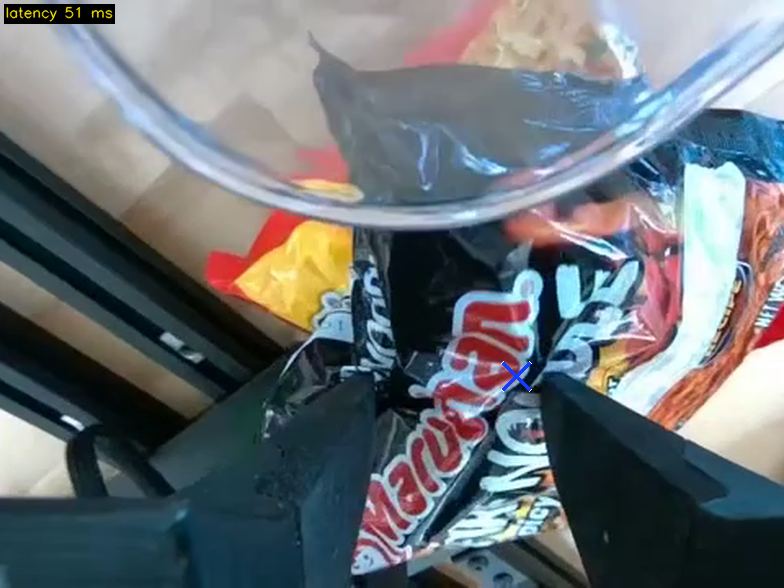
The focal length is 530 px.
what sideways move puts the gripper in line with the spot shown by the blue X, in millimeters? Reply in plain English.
Maybe 11 mm right.
